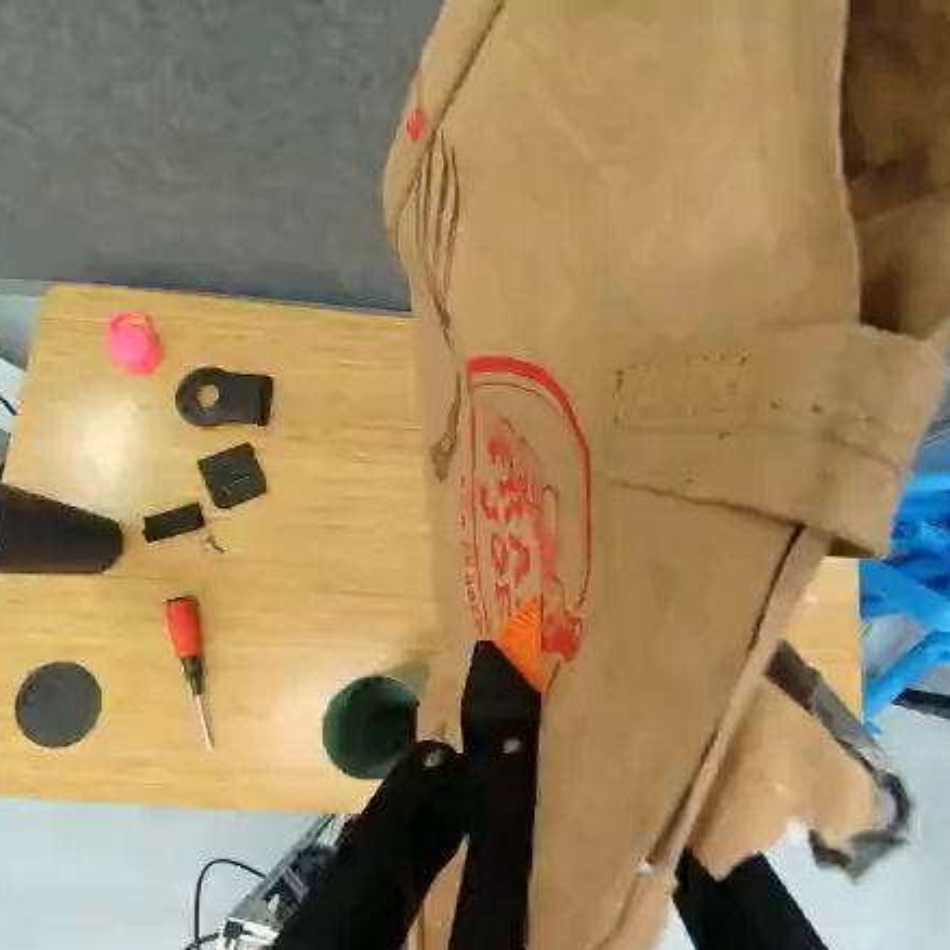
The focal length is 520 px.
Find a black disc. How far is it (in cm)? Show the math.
Location: (61, 697)
Edge pixels: (16, 705), (100, 705)
Apparent size = 100 − 16 = 84 px
True size ≈ 9.6 cm
Distance from the camera = focal length × true size / apparent size = 520 × 9.6 / 84 = 59.4 cm
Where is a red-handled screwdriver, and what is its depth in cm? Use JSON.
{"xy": [182, 611], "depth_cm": 57.6}
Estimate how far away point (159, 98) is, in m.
0.419
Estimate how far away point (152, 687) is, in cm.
58.7
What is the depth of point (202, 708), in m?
0.586
